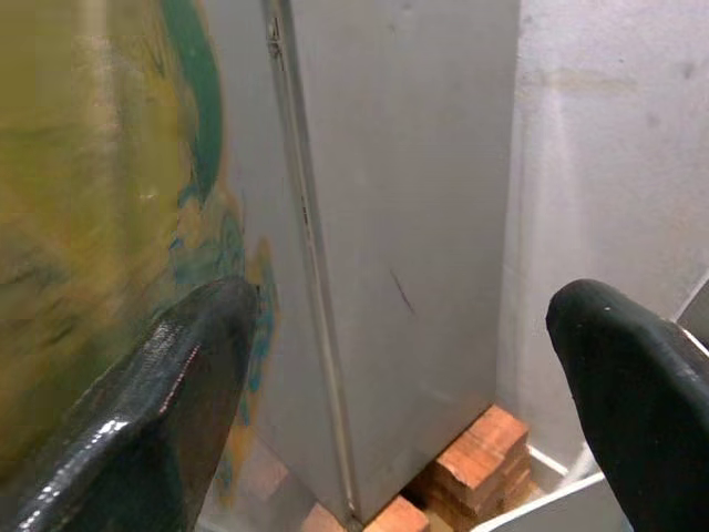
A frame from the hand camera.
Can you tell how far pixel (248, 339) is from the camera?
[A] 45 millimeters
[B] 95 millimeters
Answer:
[B]
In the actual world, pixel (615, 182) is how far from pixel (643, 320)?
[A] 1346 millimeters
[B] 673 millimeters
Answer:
[B]
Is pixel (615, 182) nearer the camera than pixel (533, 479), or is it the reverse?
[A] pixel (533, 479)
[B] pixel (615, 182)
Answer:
[B]
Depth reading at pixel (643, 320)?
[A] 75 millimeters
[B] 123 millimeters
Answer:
[A]
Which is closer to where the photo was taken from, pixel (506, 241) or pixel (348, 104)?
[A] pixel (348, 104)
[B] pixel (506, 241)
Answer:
[A]
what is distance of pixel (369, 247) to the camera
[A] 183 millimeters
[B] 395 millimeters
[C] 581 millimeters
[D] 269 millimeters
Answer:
[C]
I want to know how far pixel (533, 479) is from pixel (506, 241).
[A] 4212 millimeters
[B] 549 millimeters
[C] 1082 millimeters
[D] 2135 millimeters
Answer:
[B]
